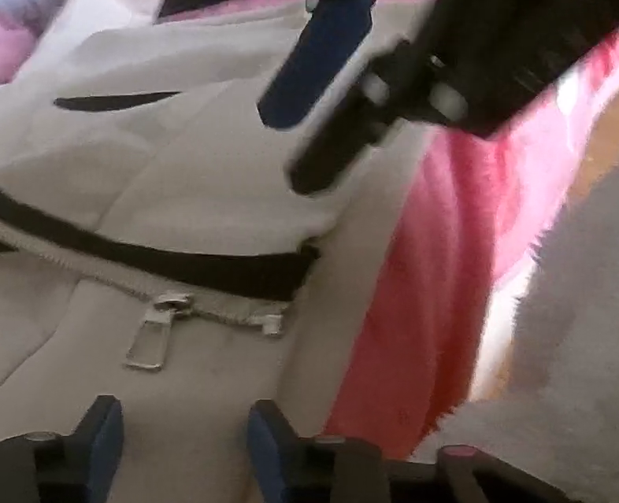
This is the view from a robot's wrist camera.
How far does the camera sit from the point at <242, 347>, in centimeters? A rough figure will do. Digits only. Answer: 18
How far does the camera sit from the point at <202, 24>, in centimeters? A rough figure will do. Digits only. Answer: 40
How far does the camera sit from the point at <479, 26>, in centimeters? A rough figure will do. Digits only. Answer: 11
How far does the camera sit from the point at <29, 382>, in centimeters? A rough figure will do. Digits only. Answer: 17
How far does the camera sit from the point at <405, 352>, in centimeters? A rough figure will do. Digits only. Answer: 23
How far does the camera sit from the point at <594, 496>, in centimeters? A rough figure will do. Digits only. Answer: 8
